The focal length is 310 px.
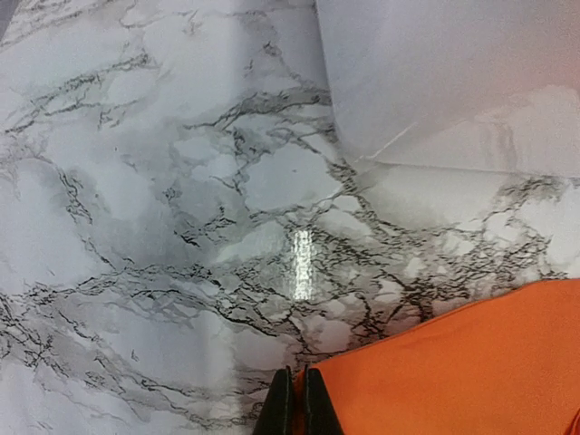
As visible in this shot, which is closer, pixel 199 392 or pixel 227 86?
pixel 199 392

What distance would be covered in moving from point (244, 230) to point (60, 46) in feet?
0.69

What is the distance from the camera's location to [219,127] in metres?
0.18

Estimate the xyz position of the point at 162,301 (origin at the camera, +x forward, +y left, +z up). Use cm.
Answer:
(16.1, 7.7, -4.5)

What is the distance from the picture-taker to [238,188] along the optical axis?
17.5 centimetres

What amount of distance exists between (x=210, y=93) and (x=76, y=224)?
119 millimetres

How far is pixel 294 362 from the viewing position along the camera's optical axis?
170mm

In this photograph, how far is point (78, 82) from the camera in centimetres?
16.4

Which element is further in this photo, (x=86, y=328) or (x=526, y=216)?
(x=526, y=216)

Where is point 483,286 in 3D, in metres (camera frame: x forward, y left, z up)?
(0.197, -0.141, -0.047)

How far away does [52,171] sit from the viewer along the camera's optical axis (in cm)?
15.6

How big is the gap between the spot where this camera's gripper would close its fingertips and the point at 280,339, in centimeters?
7.9

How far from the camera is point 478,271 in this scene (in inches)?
7.76

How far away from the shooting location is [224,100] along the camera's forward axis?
179 millimetres

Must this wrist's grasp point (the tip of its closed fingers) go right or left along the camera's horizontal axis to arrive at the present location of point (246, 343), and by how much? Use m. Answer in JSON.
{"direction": "left", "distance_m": 0.030}

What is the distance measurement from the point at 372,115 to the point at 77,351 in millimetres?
217

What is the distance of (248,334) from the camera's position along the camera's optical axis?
167mm

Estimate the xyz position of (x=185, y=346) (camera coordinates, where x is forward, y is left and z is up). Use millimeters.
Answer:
(160, 64, -71)

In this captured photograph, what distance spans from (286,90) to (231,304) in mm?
137

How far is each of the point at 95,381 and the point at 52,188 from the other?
0.13 metres

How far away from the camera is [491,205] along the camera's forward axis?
0.674ft

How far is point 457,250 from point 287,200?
124mm

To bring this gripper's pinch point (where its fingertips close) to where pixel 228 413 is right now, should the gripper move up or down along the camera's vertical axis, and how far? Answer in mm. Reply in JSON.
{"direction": "down", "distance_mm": 63}

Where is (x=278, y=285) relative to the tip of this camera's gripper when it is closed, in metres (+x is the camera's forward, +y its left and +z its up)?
(0.080, 0.011, 0.017)

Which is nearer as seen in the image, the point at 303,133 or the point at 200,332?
the point at 200,332
